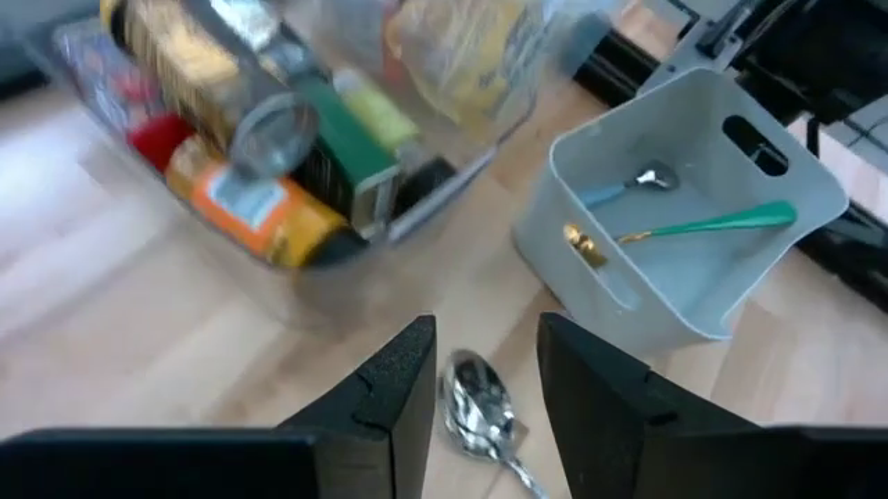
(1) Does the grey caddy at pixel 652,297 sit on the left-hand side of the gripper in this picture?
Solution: no
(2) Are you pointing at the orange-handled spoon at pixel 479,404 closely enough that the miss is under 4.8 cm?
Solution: no
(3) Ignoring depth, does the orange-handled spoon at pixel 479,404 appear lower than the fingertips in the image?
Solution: yes
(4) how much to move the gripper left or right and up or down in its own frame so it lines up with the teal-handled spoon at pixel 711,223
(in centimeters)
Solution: right by 17.8 cm, down by 3.4 cm
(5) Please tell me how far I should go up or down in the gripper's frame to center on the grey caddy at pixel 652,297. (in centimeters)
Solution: down by 4.2 cm
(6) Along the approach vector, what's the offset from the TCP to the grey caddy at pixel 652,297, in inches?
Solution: 4.2 in
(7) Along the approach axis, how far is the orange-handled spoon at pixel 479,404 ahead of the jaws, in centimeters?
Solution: 11.2 cm
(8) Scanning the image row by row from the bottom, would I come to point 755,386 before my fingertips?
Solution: yes
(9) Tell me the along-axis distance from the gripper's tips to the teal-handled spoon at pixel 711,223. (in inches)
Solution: 8.4 in
